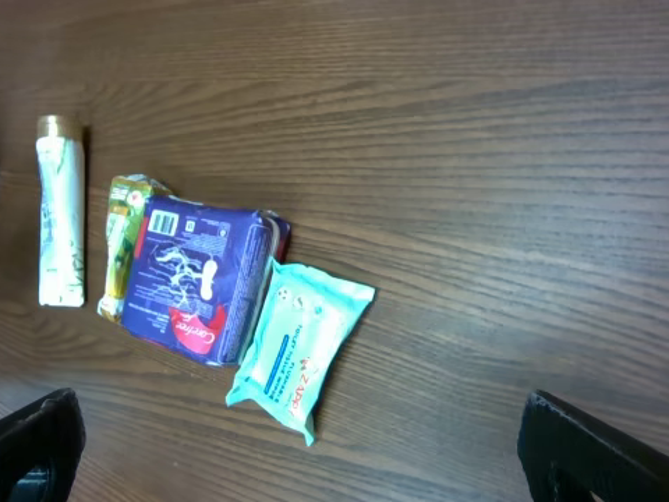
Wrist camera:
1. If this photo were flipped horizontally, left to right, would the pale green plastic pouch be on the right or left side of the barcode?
Left.
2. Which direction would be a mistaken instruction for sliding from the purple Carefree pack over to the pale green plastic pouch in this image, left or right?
Left.
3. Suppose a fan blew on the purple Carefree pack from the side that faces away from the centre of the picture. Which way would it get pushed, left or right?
Right.
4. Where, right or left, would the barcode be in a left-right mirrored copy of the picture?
Right.
